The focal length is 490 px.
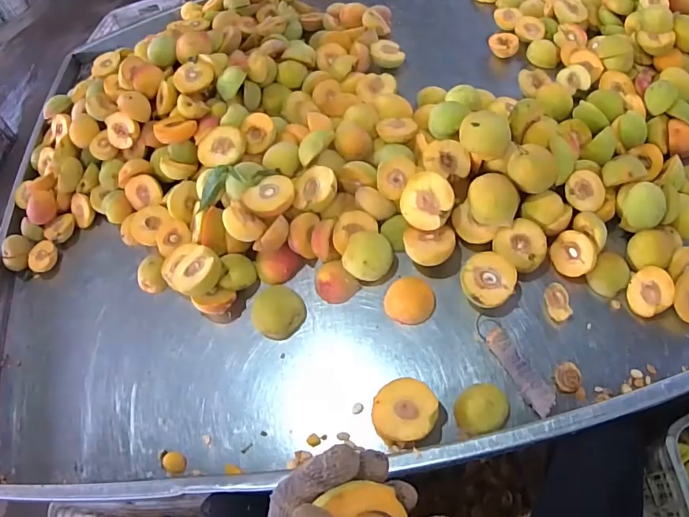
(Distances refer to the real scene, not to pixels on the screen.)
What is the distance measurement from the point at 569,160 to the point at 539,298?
0.191m

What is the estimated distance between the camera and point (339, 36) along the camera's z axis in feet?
2.768

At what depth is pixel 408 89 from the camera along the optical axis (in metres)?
0.877

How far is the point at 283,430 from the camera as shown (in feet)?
1.823

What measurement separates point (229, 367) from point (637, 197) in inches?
22.31

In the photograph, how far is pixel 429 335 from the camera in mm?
581

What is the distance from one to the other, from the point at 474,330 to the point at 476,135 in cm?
24.4

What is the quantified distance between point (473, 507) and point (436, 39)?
0.884 metres

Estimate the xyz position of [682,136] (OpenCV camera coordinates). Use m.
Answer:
(0.521, -0.190, 0.598)

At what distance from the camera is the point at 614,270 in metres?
0.556

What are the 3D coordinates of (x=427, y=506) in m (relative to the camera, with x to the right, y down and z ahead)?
(0.144, 0.441, 0.772)

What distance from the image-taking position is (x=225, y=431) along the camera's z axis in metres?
0.568

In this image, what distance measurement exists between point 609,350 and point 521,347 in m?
0.114

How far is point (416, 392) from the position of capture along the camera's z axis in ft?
1.660

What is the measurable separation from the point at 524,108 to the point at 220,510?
0.636 meters

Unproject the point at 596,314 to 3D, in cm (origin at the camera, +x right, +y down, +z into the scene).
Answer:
(31.6, 7.1, 54.9)

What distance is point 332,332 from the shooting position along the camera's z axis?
1.992 ft

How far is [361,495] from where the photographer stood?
0.855ft
